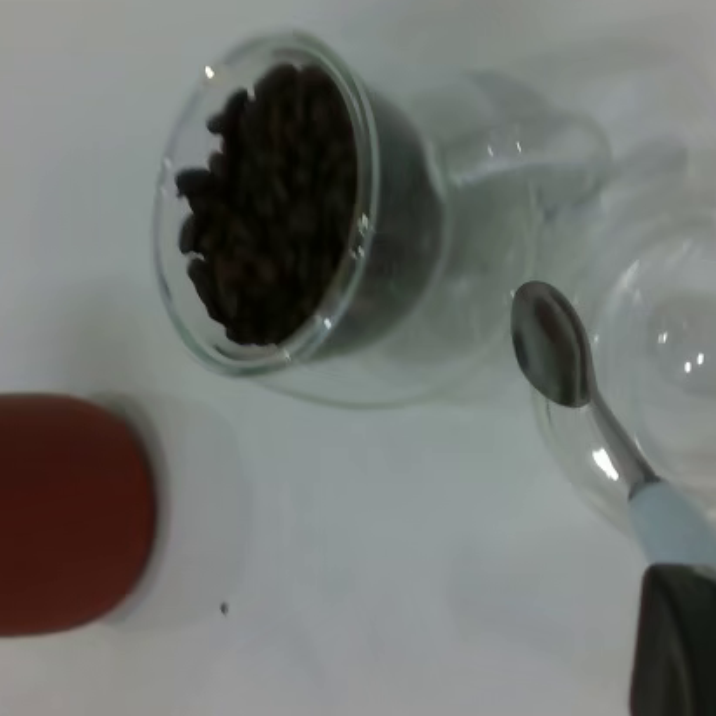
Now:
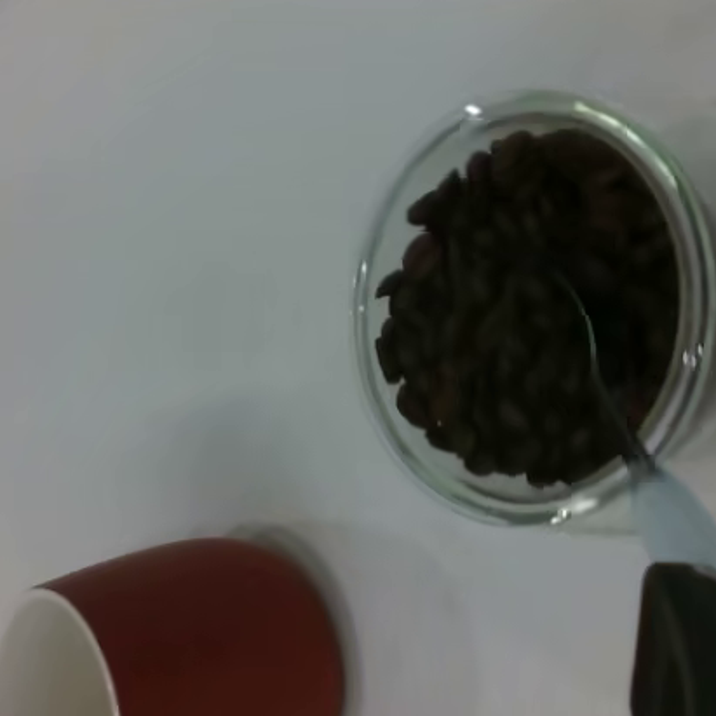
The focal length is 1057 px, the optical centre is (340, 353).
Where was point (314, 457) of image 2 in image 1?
[158, 337]
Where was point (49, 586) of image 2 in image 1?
out of view
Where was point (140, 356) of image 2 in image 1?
[35, 236]
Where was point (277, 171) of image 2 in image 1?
[165, 87]
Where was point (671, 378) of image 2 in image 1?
[348, 267]
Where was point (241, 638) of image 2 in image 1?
[63, 471]
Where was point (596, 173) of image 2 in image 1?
[332, 106]
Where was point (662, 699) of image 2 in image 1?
on the gripper
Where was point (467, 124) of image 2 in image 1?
[257, 56]
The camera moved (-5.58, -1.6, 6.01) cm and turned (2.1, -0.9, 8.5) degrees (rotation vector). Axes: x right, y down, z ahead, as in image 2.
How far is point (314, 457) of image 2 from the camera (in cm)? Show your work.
Same point in image 1: (158, 337)
Lens distortion: small
With the camera's turn undone = (158, 337) rotated by (-2.1, 0.9, -8.5) degrees = (177, 401)
Disparity in x = 177 − 314 = -137 px
Pixels from centre = 177 − 340 = -163 px
Depth = (focal length × move right − pixels from centre × move ahead) / disparity = (1057 × (-5.58) − (-163) × 6.01) / (-137) = (-5898.06 − (-979.63)) / (-137) = -4918.43 / (-137) = 35.9 cm
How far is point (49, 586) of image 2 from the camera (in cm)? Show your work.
Same point in image 1: out of view, so can't triangulate
Estimated depth ≈ 32.5 cm
